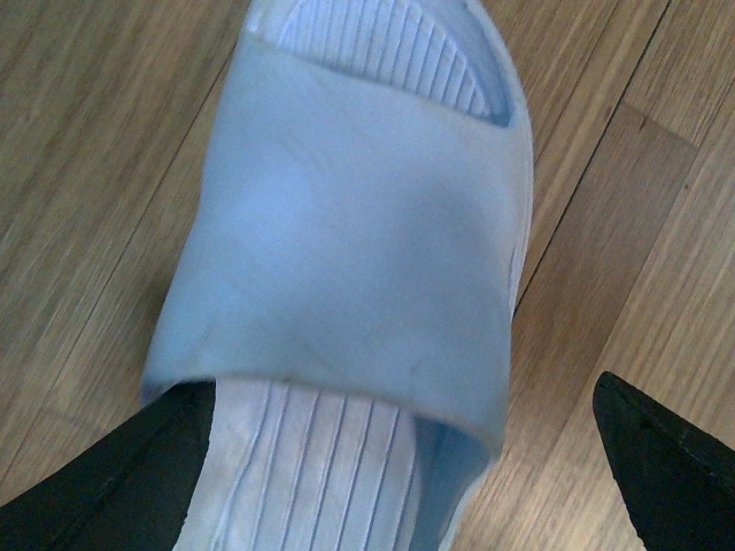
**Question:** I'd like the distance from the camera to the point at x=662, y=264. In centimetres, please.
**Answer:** Approximately 16.7 centimetres.

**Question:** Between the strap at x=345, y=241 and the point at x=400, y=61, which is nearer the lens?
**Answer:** The strap at x=345, y=241, by the look of it.

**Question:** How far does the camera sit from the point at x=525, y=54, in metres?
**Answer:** Close to 0.157 metres.

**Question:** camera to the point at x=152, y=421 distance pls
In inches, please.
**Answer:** Somewhere near 3.1 inches.

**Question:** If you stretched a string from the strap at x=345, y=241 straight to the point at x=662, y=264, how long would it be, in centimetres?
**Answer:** Best guess: 13.4 centimetres.

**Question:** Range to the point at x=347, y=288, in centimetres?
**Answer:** Roughly 9.0 centimetres from the viewpoint.

